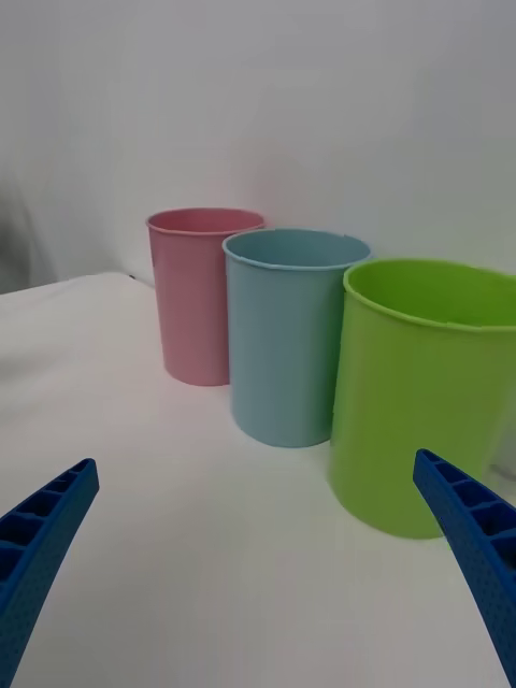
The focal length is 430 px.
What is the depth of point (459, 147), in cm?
40.1
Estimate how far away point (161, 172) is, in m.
0.772
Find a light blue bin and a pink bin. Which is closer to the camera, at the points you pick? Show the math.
Light blue bin: at (285, 306), depth ≈ 41.1 cm
Pink bin: at (187, 256), depth ≈ 51.6 cm
Compare the depths: 41.1 < 51.6
Closer to the camera: light blue bin
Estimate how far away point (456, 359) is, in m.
0.297
